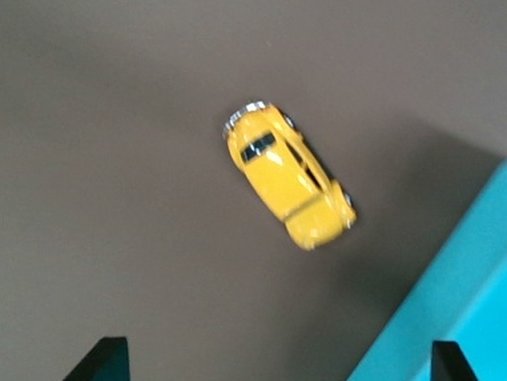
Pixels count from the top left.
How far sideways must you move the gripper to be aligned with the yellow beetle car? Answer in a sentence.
The off-center distance of the yellow beetle car from the gripper centerline is 0.007 m to the right.
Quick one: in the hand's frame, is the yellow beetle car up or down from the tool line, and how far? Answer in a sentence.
The end-effector-frame vertical offset from the gripper line to the yellow beetle car comes out to 0.013 m up.
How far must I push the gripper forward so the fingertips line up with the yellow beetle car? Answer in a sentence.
Along the gripper's pointing direction, the yellow beetle car lies ahead of the fingertips by 0.181 m.
